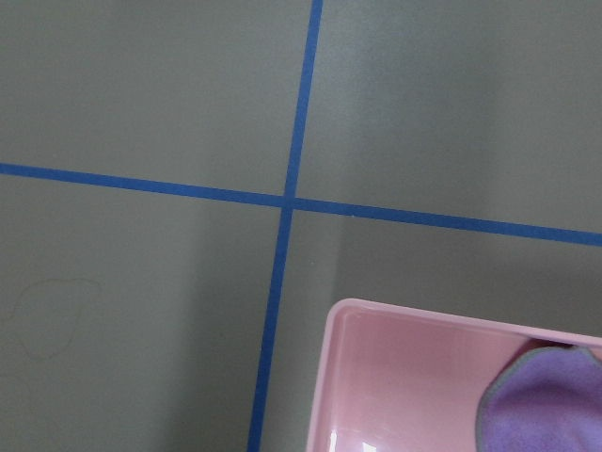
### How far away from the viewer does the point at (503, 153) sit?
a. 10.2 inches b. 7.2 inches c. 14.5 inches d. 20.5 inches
c.

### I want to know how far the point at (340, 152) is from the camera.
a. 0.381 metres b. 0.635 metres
a.

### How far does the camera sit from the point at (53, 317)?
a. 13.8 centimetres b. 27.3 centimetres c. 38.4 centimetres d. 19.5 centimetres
c.

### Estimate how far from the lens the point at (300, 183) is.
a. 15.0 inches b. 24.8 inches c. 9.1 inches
a.

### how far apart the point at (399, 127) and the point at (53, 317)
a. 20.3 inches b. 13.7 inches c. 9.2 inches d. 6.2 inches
b.

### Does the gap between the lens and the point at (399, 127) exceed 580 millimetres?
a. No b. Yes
a.

